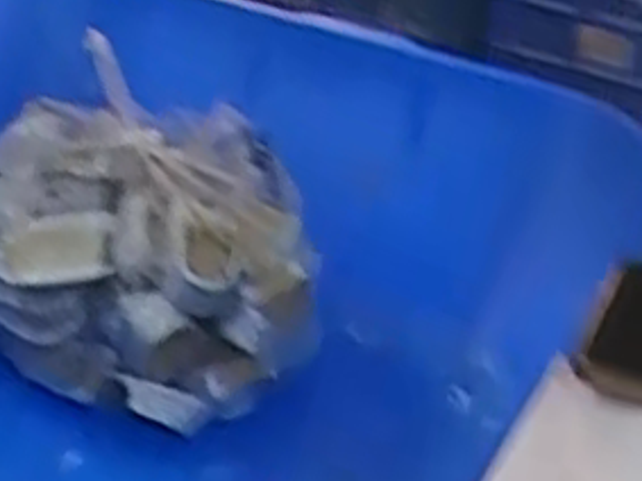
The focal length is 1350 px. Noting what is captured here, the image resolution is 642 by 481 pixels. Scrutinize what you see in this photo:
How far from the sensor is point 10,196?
30.54 inches

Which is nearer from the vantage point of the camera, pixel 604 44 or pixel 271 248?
pixel 271 248

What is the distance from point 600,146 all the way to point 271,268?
0.210 meters

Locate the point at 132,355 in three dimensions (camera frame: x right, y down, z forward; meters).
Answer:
(-0.105, 0.064, 0.766)

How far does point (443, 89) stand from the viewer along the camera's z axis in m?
0.877

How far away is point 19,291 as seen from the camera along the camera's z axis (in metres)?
0.753

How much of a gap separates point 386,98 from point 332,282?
0.128m

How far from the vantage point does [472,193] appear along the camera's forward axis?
868 mm

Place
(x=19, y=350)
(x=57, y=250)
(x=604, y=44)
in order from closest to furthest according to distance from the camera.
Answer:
(x=57, y=250)
(x=19, y=350)
(x=604, y=44)

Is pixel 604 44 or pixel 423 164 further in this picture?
pixel 604 44

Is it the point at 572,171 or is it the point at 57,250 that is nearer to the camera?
the point at 57,250

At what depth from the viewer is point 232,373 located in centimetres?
77.7

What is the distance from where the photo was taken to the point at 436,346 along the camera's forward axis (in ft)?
2.820

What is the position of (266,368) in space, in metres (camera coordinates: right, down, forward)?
(-0.030, 0.072, 0.769)

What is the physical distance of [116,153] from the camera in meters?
0.810

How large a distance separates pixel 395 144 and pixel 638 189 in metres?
0.182

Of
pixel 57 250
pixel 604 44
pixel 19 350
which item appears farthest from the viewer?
pixel 604 44

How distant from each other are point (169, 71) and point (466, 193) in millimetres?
244

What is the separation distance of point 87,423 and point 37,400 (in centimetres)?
3.8

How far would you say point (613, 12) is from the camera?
6.348 feet

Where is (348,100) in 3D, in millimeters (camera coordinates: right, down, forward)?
(18, -94, 910)

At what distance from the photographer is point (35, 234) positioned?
2.422ft

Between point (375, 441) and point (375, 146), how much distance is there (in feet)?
0.705
